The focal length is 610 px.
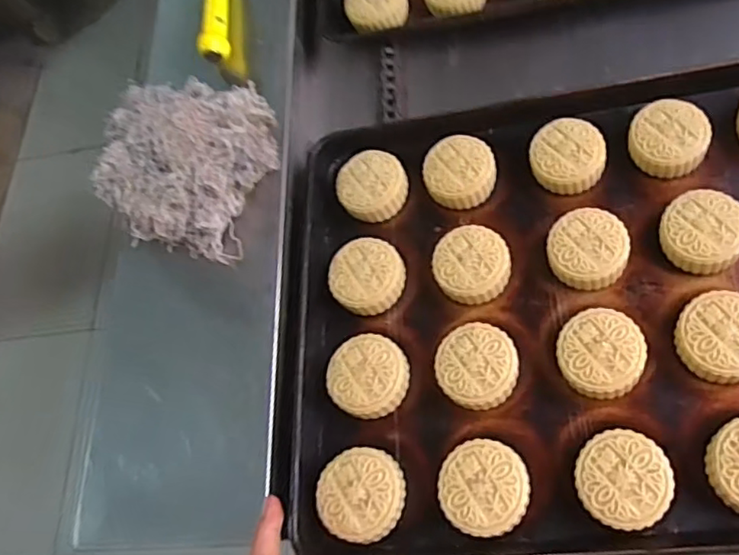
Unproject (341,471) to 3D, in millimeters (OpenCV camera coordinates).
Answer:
(-20, 152, 494)

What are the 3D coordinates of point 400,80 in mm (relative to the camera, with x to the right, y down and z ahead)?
(35, -215, 661)

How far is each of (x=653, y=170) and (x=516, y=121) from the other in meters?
0.141

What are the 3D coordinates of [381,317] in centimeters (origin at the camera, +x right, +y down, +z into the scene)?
(1.3, 3.6, 56.7)

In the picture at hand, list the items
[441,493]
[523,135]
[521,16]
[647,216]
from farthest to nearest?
[521,16] > [523,135] > [647,216] > [441,493]

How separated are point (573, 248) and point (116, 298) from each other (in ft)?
1.451

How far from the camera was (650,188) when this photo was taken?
1.722 ft

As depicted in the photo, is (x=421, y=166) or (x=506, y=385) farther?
(x=421, y=166)

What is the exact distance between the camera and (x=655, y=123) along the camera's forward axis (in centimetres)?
51.4

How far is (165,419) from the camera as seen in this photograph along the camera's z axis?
581 millimetres

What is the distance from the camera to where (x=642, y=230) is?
1.676 ft

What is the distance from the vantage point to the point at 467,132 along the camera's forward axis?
59.3 centimetres

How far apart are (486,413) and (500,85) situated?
0.342 m

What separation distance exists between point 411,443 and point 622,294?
0.218 meters

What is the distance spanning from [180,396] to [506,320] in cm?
30.4

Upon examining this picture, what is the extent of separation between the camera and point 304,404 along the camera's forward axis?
1.760 ft

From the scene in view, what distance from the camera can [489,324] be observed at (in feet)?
1.653

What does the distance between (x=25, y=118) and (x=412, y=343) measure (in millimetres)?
2120

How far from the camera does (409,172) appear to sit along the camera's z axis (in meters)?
0.594

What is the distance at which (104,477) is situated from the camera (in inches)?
22.54

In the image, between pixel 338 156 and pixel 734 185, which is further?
pixel 338 156

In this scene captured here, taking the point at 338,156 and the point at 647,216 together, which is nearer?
the point at 647,216

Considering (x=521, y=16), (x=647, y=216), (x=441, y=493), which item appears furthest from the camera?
(x=521, y=16)
